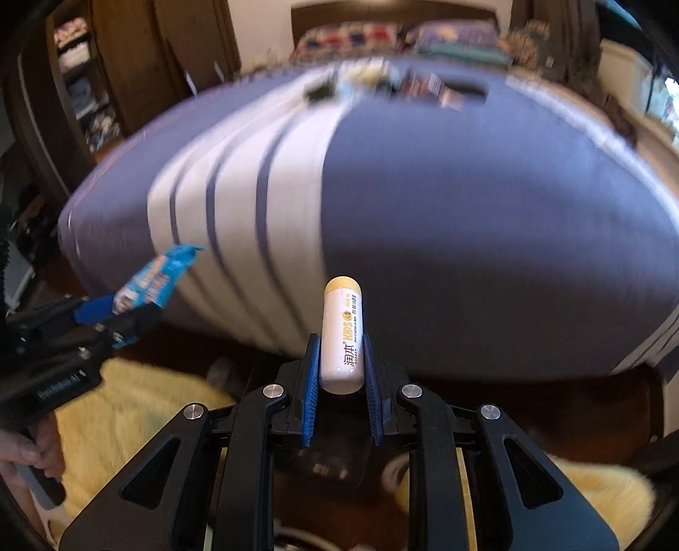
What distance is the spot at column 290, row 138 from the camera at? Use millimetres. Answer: 205 millimeters
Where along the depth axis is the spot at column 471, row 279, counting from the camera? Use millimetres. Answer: 165 millimeters
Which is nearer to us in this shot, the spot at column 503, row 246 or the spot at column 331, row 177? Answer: the spot at column 503, row 246
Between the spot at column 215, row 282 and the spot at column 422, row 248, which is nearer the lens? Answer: the spot at column 422, row 248
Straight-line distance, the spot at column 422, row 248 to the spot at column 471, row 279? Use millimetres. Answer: 42 millimeters
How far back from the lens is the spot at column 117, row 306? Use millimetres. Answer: 136 millimeters
